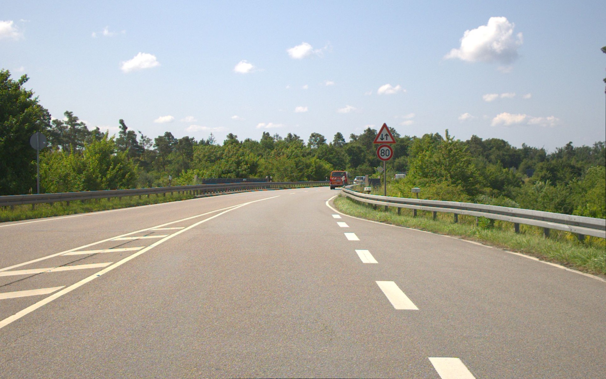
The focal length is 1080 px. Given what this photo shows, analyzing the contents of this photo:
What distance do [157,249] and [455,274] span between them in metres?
6.72

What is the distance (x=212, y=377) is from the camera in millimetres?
7979

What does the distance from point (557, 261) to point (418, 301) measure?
6.76 m

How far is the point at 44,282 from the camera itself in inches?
571

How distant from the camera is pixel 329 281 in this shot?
14.8 meters

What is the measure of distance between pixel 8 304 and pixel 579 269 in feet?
30.4

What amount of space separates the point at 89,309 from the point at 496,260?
30.1ft

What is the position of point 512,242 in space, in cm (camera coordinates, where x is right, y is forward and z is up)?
(438, 2238, -117)

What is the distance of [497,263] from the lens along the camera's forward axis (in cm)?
1812

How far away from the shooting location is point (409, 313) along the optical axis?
11524mm

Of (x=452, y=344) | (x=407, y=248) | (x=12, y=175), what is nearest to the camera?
(x=452, y=344)

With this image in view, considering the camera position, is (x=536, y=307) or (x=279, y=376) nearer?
(x=279, y=376)

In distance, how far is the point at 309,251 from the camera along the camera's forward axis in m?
20.1

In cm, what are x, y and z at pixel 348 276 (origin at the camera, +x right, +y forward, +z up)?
(68, 1561, -131)

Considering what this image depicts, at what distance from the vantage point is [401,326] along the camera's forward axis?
1061cm

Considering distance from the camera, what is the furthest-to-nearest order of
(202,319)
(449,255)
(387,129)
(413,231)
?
(387,129) > (413,231) > (449,255) > (202,319)

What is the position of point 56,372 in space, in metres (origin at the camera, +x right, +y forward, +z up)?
(-1.83, 8.10, -1.39)

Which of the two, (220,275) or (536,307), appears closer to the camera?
(536,307)

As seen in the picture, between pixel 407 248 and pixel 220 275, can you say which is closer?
pixel 220 275

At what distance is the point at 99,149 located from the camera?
69.5 meters

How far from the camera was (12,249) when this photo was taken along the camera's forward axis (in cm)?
1996

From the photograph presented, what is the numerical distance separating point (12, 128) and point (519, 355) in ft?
119

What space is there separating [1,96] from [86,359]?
35970 mm
